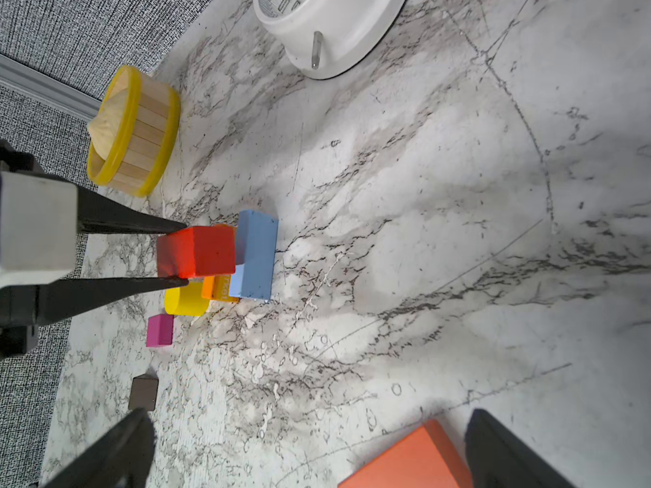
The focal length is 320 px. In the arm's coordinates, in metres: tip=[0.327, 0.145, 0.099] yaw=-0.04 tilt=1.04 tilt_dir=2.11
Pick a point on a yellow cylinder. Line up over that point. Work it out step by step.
Yellow cylinder: pixel (187, 300)
Spot straight below the gripper: (430, 404)
Error right in the picture ≈ -0.204 m
Error up in the picture ≈ 0.069 m
Picture right, in the arm's axes = (cos(yaw), sin(yaw)) = (cos(-0.04), sin(-0.04)) = (0.999, -0.040)
Picture up, in the arm's axes = (-sin(yaw), cos(yaw)) = (0.040, 0.999)
Move = error right · picture right + error up · picture up = -0.204 · (0.999, -0.040) + 0.069 · (0.040, 0.999) = (-0.201, 0.077) m
Goal = tip + move = (0.327, 0.145) + (-0.201, 0.077) = (0.126, 0.222) m
Length of the move = √((-0.201)² + 0.077²) = 0.215 m
Lined up before the move (within 0.02 m)? 0.215 ≥ 0.02, so no
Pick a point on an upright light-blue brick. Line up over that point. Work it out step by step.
Upright light-blue brick: pixel (254, 257)
Spot straight below the gripper: (430, 404)
Error right in the picture ≈ -0.111 m
Error up in the picture ≈ 0.088 m
Picture right, in the arm's axes = (cos(yaw), sin(yaw)) = (cos(-0.04), sin(-0.04)) = (0.999, -0.040)
Picture up, in the arm's axes = (-sin(yaw), cos(yaw)) = (0.040, 0.999)
Move = error right · picture right + error up · picture up = -0.111 · (0.999, -0.040) + 0.088 · (0.040, 0.999) = (-0.107, 0.092) m
Goal = tip + move = (0.327, 0.145) + (-0.107, 0.092) = (0.220, 0.237) m
Length of the move = √((-0.107)² + 0.092²) = 0.141 m
Lined up before the move (within 0.02 m)? 0.141 ≥ 0.02, so no
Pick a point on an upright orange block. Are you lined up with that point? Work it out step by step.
Upright orange block: pixel (217, 288)
Spot straight below the gripper: (430, 404)
Error right in the picture ≈ -0.154 m
Error up in the picture ≈ 0.072 m
Picture right, in the arm's axes = (cos(yaw), sin(yaw)) = (cos(-0.04), sin(-0.04)) = (0.999, -0.040)
Picture up, in the arm's axes = (-sin(yaw), cos(yaw)) = (0.040, 0.999)
Move = error right · picture right + error up · picture up = -0.154 · (0.999, -0.040) + 0.072 · (0.040, 0.999) = (-0.151, 0.078) m
Goal = tip + move = (0.327, 0.145) + (-0.151, 0.078) = (0.176, 0.223) m
Length of the move = √((-0.151)² + 0.078²) = 0.170 m
Lined up (within 0.02 m)? 0.170 ≥ 0.02, so no
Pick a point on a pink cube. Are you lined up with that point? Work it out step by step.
Pink cube: pixel (160, 329)
Spot straight below the gripper: (430, 404)
Error right in the picture ≈ -0.272 m
Error up in the picture ≈ 0.051 m
Picture right, in the arm's axes = (cos(yaw), sin(yaw)) = (cos(-0.04), sin(-0.04)) = (0.999, -0.040)
Picture up, in the arm's axes = (-sin(yaw), cos(yaw)) = (0.040, 0.999)
Move = error right · picture right + error up · picture up = -0.272 · (0.999, -0.040) + 0.051 · (0.040, 0.999) = (-0.270, 0.062) m
Goal = tip + move = (0.327, 0.145) + (-0.270, 0.062) = (0.057, 0.207) m
Length of the move = √((-0.270)² + 0.062²) = 0.277 m
Lined up (within 0.02 m)? 0.277 ≥ 0.02, so no
